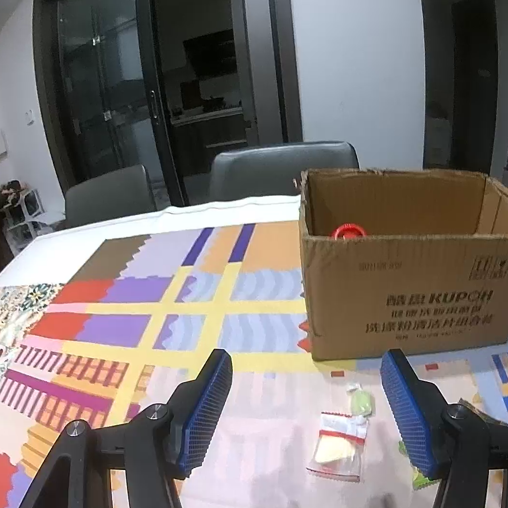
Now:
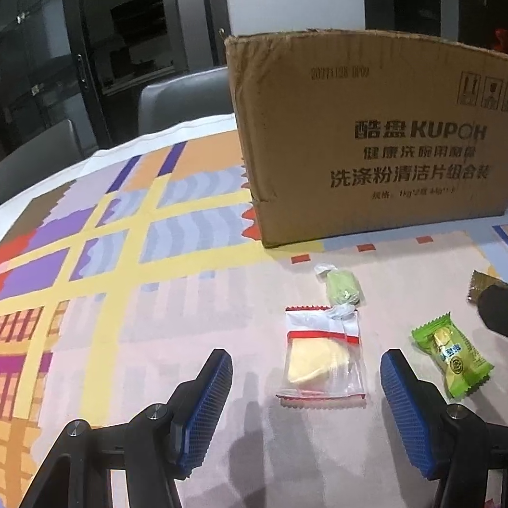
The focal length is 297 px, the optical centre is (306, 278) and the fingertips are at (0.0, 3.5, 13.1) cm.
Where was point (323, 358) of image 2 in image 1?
[339, 450]
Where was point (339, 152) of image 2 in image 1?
[374, 313]
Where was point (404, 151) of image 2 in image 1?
[422, 312]
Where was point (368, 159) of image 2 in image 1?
[394, 317]
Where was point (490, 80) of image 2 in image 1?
[500, 259]
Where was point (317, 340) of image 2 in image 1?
[337, 438]
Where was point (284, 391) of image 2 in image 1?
[311, 466]
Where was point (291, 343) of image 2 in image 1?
[321, 437]
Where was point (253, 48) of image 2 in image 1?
[319, 246]
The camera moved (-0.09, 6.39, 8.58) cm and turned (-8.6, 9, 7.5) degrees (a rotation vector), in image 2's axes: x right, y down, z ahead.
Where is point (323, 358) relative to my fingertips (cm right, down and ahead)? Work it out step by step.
Match in image 1: (339, 450)
Lens distortion: too large to triangulate
Estimated depth ~ 14.7 cm
Right of the camera ~ 0.9 cm
Down from the camera ~ 4.1 cm
From the fingertips = (right, down, depth) - fingertips = (0.9, 4.1, 14.7) - (0.0, 3.5, 13.1) = (0.9, 0.6, 1.6) cm
Would the fingertips close on that exact spot? maybe
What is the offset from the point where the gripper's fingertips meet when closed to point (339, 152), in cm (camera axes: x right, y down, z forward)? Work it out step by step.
Match in image 1: (374, 313)
Lens distortion: too large to triangulate
Estimated depth ~ 16.9 cm
Right of the camera ~ 2.0 cm
Down from the camera ~ -7.7 cm
From the fingertips = (right, down, depth) - fingertips = (2.0, -7.7, 16.9) - (0.0, 3.5, 13.1) = (2.0, -11.2, 3.8) cm
Would the fingertips close on that exact spot? no
